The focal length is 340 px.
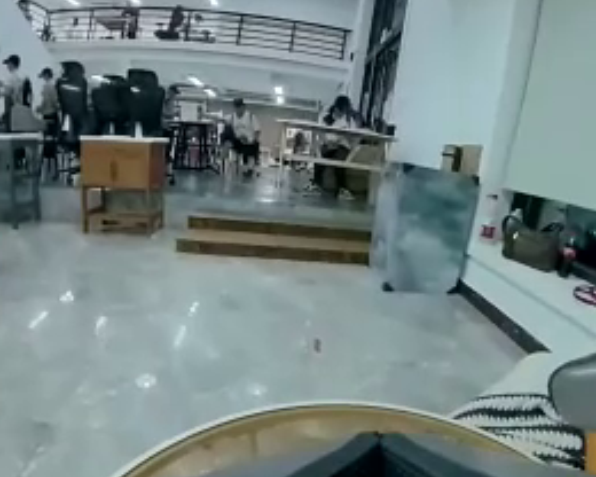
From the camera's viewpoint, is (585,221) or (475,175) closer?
(585,221)

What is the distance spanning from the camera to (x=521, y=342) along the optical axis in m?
1.413

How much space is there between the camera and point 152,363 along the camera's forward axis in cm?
120.0

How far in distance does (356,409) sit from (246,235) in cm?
225.0

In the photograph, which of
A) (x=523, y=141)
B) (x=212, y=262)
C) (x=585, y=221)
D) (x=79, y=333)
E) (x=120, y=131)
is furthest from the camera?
(x=120, y=131)

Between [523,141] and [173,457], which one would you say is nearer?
[173,457]

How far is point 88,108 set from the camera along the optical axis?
3140mm

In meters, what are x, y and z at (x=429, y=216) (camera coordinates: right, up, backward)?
(0.761, 0.136, -1.920)

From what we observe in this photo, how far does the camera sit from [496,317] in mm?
1641

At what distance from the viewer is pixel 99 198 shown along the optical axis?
288.2 centimetres

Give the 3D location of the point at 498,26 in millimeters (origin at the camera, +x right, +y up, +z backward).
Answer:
(1185, 1371, -1767)

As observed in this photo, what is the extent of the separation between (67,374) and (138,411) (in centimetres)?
34.0

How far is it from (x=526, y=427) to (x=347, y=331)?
0.935 meters

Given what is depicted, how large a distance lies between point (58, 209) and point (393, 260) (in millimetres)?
2881

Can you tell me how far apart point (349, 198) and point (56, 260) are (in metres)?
2.707

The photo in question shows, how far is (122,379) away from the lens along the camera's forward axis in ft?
3.593

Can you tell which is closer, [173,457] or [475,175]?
[173,457]

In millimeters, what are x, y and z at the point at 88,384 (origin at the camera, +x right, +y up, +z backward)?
(-708, -460, -1046)

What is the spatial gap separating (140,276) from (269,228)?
106.8cm

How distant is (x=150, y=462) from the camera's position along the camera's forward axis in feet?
1.121

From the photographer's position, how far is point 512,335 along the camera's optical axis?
4.874ft

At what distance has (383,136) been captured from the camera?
9.826ft

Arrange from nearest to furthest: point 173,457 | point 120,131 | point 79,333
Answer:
point 173,457
point 79,333
point 120,131
